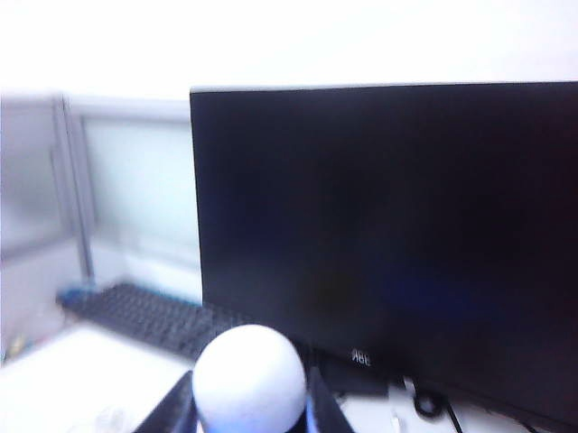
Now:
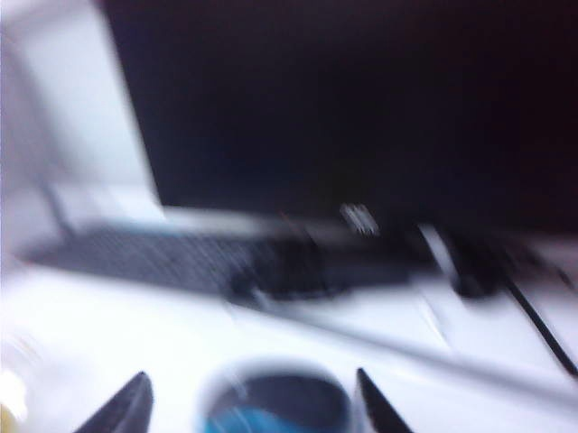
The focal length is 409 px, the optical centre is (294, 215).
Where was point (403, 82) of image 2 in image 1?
[406, 296]
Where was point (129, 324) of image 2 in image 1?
hidden
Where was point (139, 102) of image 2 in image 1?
[213, 233]
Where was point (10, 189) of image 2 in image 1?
[55, 236]
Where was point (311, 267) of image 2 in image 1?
[321, 374]
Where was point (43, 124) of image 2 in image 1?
[94, 185]
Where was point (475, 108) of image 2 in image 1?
[446, 325]
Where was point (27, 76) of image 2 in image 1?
[89, 146]
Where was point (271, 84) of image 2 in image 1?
[320, 263]
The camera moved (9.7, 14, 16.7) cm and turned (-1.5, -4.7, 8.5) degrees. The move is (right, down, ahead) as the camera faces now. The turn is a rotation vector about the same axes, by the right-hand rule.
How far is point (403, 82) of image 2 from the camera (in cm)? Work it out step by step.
Match in image 1: (406, 296)
Lens distortion: small
With the camera's turn undone = (406, 296) rotated by (1.5, 4.7, -8.5) degrees = (453, 267)
Disparity in y = 267 − 82 = 185 px
Pixels from centre = 267 − 215 = 52 px
Depth = (focal length × move down − pixels from centre × move ahead) / disparity = (409 × 14 − 52 × 16.7) / 185 = (5726 − 868.4) / 185 = 4857.6 / 185 = 26.3 cm
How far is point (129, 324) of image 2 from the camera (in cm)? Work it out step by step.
Match in image 1: hidden, so can't triangulate
Depth ≈ 42.8 cm
